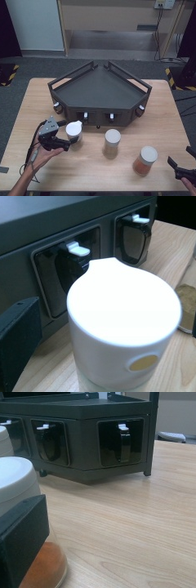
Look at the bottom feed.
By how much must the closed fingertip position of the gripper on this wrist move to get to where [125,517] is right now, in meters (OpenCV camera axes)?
(0.032, 0.042, 0.200)

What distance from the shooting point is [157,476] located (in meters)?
0.417

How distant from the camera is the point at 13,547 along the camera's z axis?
0.217 ft

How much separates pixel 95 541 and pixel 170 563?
110 mm

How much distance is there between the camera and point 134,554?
24.6 centimetres

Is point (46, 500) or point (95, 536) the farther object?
point (46, 500)

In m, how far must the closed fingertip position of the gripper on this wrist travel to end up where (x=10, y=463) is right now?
0.107

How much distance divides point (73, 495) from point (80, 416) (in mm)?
157

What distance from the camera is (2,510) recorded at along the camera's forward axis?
0.442 feet

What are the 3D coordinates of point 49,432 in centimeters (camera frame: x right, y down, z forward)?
(-9.4, -11.3, 35.4)

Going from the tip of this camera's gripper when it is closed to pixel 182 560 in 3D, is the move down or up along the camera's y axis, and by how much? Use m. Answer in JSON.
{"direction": "down", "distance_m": 0.088}

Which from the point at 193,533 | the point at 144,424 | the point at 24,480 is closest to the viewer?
the point at 24,480

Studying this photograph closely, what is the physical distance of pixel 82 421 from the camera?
0.319 m

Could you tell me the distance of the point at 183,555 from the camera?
0.775ft

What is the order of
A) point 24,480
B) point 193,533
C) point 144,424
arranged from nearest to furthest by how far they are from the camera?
point 24,480
point 193,533
point 144,424

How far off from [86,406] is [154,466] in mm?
243

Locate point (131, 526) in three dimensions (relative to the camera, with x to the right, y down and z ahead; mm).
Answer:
(57, 60, 291)

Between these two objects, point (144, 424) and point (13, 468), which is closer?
point (13, 468)

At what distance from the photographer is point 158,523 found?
29.0 cm

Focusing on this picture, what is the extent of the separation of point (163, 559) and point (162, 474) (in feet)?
0.784

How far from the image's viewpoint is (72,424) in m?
0.330

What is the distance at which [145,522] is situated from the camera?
0.297 meters

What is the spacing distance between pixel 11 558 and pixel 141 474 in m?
0.395

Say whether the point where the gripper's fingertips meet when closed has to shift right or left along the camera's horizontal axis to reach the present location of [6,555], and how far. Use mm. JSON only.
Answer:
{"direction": "left", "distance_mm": 48}

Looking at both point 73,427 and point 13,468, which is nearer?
point 13,468

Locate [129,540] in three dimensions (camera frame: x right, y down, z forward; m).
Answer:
(0.048, 0.077, 0.268)

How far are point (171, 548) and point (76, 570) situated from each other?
13.7 cm
